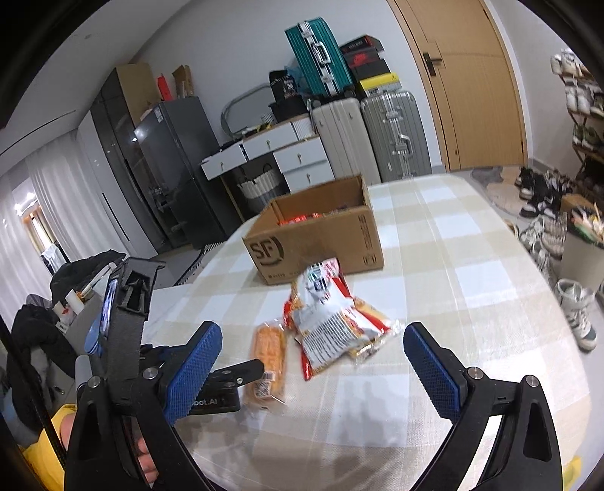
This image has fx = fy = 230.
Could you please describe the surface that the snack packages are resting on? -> They are resting on a table covered with a pale checked tablecloth.
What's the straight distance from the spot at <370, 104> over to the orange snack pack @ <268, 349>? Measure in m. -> 1.444 m
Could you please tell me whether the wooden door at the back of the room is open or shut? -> The wooden door is shut.
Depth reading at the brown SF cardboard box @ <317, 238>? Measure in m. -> 0.332 m
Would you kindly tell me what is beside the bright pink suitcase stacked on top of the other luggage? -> The suitcase on top is teal, not pink; dark boxes are beside it.
